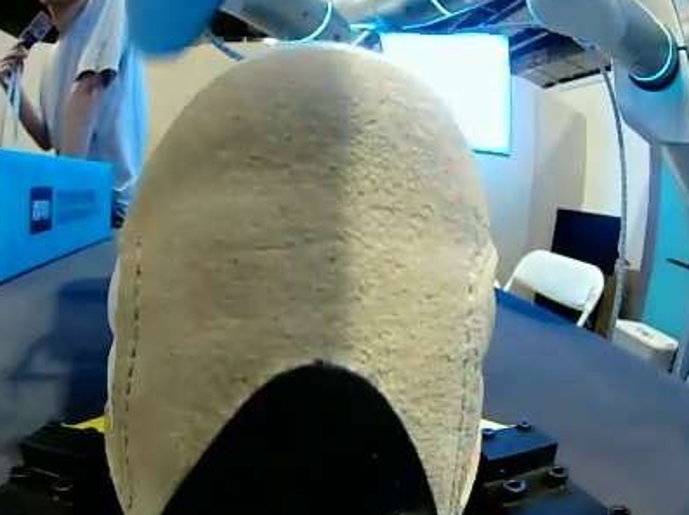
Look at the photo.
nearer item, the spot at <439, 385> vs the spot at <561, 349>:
The spot at <439, 385>.
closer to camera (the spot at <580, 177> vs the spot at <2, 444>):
The spot at <2, 444>.
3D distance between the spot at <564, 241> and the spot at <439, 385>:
274.3 cm.
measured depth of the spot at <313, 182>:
6.4 cm.
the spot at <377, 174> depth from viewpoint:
6.6 cm.
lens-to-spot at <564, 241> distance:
230.3 cm.
